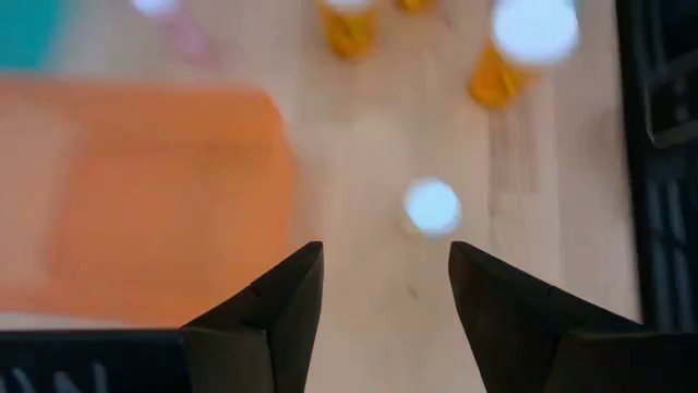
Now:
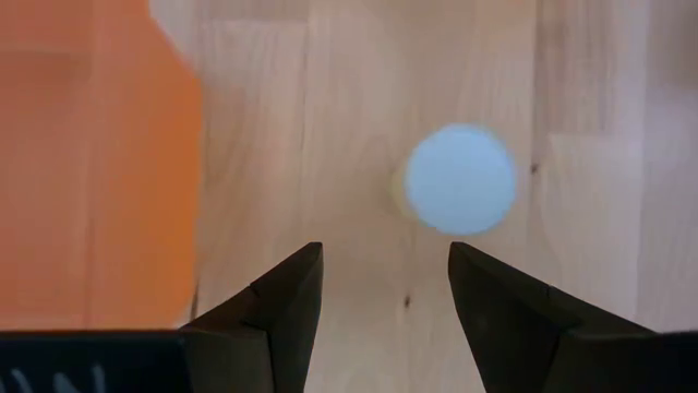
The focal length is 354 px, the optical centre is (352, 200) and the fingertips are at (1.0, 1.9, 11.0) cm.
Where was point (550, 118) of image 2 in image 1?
[500, 182]
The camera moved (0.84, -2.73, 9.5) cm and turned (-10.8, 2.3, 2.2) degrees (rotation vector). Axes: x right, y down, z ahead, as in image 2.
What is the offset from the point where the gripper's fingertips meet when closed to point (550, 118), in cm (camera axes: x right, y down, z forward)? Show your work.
Same point in image 1: (500, 182)
Lens distortion: small
Without the rotation = (500, 182) rotated by (10.8, -2.3, -2.2) degrees = (485, 109)
Parallax in x = 485 - 550 = -65 px
Pixels from centre = 485 - 352 = 133 px
Depth = (focal length * move right - pixels from centre * move ahead) / parallax = (354 * 0.84 - 133 * 9.5) / (-65) = (297.36 - 1263.5) / (-65) = -966.14 / (-65) = 14.9 cm
Right of the camera = (x - centre x) * depth / focal length = (550 - 352) * 14.9 / 354 = 8.3 cm
Down from the camera = (y - centre y) * depth / focal length = (118 - 200) * 14.9 / 354 = -3.5 cm
From the fingertips = (right, down, depth) - fingertips = (8.3, -3.5, 14.9) - (1.0, 1.9, 11.0) = (7.3, -5.4, 3.9) cm
Is that point where the fingertips would close? no
